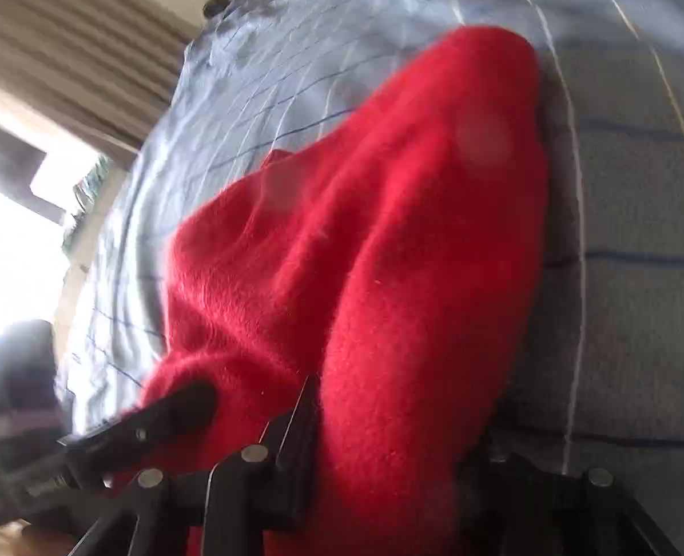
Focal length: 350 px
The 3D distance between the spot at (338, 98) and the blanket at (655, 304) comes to 20.3 cm.
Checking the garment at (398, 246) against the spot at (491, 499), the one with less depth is the spot at (491, 499).
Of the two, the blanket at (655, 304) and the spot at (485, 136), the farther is the spot at (485, 136).
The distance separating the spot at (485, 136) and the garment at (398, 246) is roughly 4.1 cm.
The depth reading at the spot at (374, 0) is 25.7 cm.
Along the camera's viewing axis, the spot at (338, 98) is 20.4 cm out.
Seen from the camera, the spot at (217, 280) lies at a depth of 14.0 cm.
